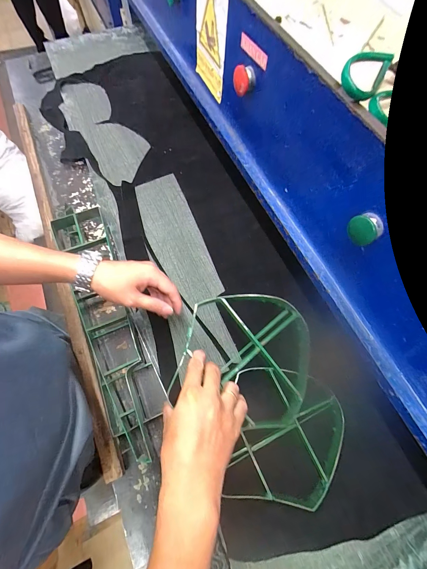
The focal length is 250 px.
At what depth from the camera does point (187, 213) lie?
597 mm

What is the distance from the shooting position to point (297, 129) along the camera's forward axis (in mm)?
373

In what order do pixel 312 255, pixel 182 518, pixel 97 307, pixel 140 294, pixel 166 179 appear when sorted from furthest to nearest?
pixel 166 179, pixel 97 307, pixel 312 255, pixel 140 294, pixel 182 518

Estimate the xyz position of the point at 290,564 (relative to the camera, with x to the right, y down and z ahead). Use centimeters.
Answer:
(11.4, 41.3, 36.4)

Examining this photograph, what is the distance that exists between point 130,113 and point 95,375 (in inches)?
28.84

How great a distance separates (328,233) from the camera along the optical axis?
0.39m

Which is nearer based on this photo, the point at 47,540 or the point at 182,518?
the point at 182,518

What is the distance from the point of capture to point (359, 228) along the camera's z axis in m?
0.32

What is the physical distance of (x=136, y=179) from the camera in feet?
2.04

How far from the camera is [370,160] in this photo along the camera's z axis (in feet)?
0.94

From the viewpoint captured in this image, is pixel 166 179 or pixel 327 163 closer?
pixel 327 163

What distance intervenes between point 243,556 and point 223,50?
0.86 metres

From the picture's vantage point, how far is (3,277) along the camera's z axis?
0.33 m

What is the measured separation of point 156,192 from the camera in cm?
61.3

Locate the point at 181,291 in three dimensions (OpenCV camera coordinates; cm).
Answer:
(-6.8, 1.5, 51.9)

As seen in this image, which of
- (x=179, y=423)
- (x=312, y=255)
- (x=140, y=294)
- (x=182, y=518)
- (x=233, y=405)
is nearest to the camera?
(x=182, y=518)

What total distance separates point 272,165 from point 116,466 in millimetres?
590

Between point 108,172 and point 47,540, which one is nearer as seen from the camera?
point 47,540

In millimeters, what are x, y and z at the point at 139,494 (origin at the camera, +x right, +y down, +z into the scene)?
(-123, 348, 410)

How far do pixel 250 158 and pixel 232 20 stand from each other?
8.68 inches

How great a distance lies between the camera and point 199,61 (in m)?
0.57

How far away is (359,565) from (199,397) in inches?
14.79

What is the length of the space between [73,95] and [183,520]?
101.5cm
